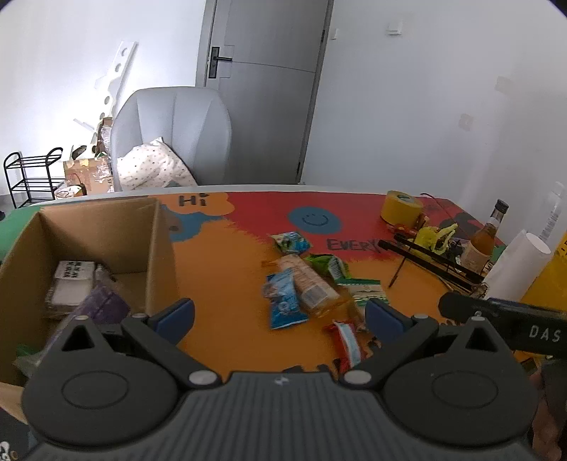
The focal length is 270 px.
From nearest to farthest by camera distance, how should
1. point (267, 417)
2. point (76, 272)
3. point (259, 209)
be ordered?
point (267, 417) < point (76, 272) < point (259, 209)

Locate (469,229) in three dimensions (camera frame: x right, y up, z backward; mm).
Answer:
(492, 23, -562)

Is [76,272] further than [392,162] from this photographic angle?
No

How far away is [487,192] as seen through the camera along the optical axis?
62.3 cm

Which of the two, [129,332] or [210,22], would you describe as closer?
[129,332]

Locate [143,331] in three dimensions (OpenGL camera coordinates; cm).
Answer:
(-4.8, -3.3, -7.9)

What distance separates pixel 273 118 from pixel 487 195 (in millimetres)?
1598

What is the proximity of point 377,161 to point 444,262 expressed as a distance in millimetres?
904

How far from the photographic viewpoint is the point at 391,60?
959 mm

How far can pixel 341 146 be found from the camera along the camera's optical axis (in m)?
1.51

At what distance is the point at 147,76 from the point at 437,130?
1758mm

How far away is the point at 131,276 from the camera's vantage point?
0.28 meters

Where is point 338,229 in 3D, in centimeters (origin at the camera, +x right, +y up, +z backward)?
(10.1, 1.4, -45.2)

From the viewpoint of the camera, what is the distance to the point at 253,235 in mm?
402

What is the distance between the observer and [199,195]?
483mm

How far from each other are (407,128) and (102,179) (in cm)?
177.6

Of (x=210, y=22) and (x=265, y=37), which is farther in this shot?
(x=265, y=37)

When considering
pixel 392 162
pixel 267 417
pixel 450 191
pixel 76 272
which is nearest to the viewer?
pixel 267 417

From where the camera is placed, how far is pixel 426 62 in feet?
2.50

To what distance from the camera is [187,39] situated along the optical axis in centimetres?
132.4

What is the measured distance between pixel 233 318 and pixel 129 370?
0.730 feet

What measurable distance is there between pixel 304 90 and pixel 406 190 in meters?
1.23

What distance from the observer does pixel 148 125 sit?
865 millimetres
